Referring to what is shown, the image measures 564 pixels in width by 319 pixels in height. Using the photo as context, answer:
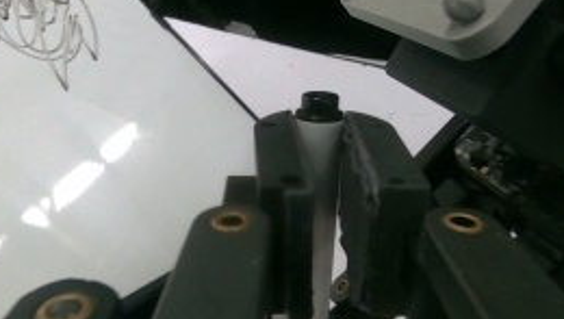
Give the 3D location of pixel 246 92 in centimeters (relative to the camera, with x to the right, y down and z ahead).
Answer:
(-3.3, -6.1, 43.9)

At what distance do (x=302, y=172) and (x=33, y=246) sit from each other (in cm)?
15.6

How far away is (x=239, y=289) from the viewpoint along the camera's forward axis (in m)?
0.06

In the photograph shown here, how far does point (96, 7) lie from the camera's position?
10.03 inches

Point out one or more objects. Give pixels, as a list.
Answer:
- slim white marker pen (317,252)

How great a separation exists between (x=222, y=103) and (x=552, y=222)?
0.20 m

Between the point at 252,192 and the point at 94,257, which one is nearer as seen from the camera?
the point at 252,192

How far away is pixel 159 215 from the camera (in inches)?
9.01

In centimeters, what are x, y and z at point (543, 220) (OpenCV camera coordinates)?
(5.6, 1.3, 9.9)

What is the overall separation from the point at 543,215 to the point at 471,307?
51 mm

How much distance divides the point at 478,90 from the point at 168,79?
0.20 metres

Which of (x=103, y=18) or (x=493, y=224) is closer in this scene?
(x=493, y=224)

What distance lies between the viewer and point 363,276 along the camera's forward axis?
0.289ft

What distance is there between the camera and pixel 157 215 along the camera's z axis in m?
0.23

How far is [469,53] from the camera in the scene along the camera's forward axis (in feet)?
0.28

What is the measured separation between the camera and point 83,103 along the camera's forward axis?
0.23m

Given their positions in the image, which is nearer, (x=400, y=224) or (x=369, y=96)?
(x=400, y=224)

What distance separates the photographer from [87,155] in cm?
22.3
